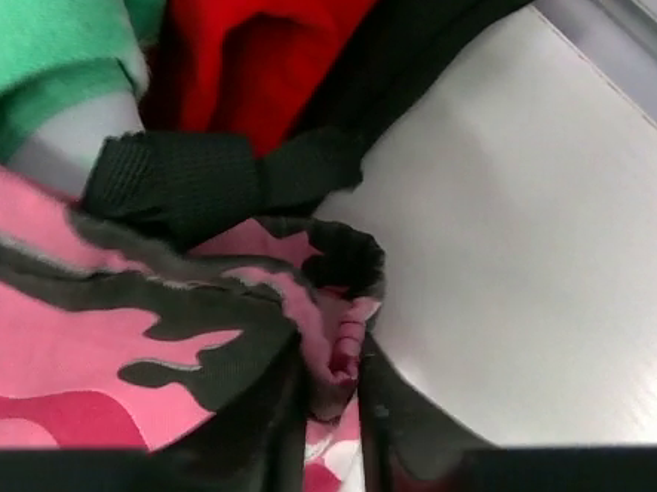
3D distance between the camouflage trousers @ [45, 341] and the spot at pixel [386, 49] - 0.121 m.
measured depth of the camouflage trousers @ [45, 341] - 0.120 m.
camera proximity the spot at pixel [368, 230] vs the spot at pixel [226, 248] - The spot at pixel [226, 248].
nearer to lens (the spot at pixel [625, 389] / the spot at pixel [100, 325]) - The spot at pixel [100, 325].
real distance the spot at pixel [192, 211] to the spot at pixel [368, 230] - 0.075 m.
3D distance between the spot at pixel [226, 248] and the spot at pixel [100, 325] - 0.032 m.
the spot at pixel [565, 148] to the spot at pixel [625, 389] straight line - 0.067 m.
